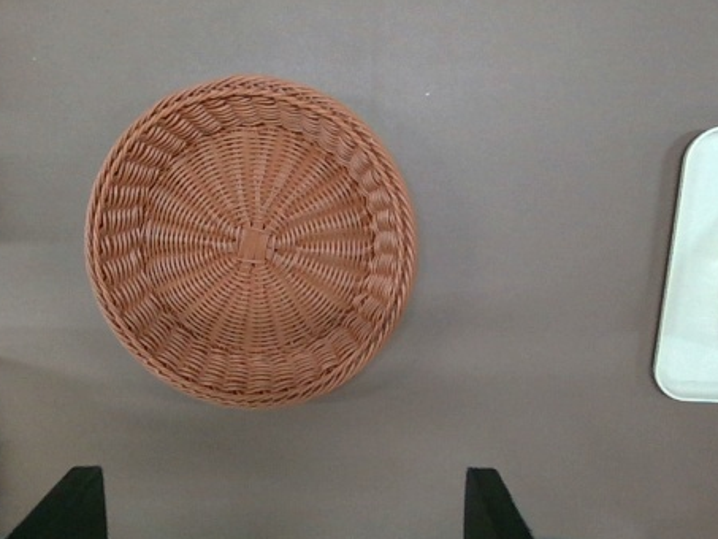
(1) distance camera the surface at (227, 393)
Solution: 57 centimetres
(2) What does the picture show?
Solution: A round, brown woven basket sits empty on a grey surface, with part of a white tray at the right edge and two dark gripper fingers at the bottom.
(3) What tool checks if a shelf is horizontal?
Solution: A spirit level
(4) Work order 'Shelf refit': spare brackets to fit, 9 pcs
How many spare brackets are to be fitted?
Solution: 9 pcs
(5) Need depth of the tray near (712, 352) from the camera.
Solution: 62 centimetres
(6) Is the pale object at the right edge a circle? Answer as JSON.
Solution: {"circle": false, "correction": "It has straight sides and rounded corners."}
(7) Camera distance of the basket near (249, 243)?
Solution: 58 centimetres
